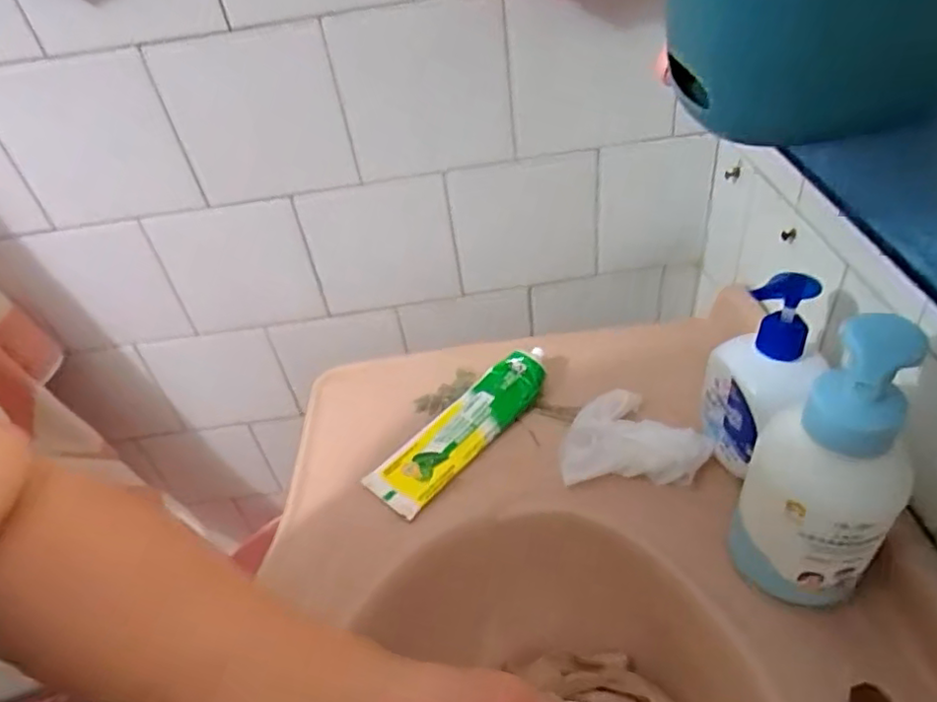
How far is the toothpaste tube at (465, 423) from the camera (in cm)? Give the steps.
Opposite edges: (376, 496), (543, 350)
Real size ≈ 19.2 cm
Size in the image = √((543 − 376)² + (496 − 350)²) = 222 px
Focal length ≈ 640 px
Depth = focal length × real size / size in the image = 640 × 19.2 / 222 = 55.4 cm
